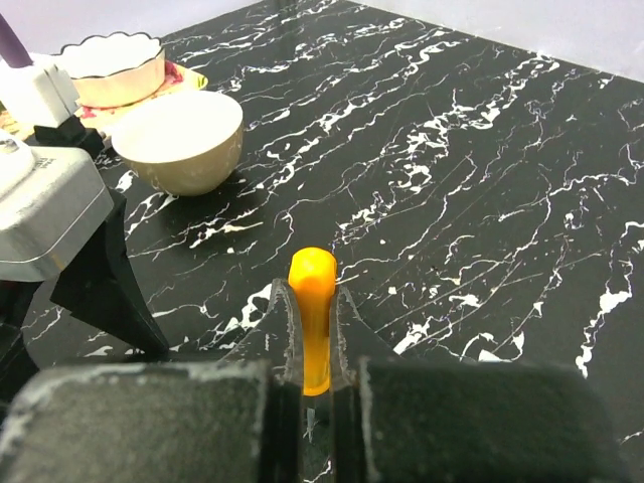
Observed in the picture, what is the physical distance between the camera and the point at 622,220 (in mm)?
327

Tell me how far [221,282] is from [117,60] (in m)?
0.39

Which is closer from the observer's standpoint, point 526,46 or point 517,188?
point 517,188

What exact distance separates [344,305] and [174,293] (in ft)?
0.72

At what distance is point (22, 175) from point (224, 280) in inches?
7.90

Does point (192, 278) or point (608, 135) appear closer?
point (192, 278)

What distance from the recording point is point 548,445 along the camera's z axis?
0.114 feet

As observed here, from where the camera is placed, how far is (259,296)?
297 mm

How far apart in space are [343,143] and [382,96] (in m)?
0.11

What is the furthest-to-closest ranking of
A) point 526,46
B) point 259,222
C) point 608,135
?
1. point 526,46
2. point 608,135
3. point 259,222

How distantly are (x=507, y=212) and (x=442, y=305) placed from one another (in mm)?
118

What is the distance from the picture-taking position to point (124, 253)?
0.22m

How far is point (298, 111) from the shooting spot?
46.9cm

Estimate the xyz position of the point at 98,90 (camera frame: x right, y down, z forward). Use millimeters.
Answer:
(-269, -184, 461)

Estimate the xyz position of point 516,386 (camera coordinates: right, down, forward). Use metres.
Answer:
(0.019, 0.014, 0.038)

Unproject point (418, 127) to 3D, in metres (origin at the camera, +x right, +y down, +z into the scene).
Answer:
(0.101, -0.130, 0.433)

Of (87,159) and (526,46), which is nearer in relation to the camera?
(87,159)

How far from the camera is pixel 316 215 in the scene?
0.35 meters

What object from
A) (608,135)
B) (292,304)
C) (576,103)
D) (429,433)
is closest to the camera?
(429,433)

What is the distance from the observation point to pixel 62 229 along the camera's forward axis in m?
0.13

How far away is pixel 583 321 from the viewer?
0.27m

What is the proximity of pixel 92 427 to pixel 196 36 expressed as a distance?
73.1cm

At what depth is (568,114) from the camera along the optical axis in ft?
1.43
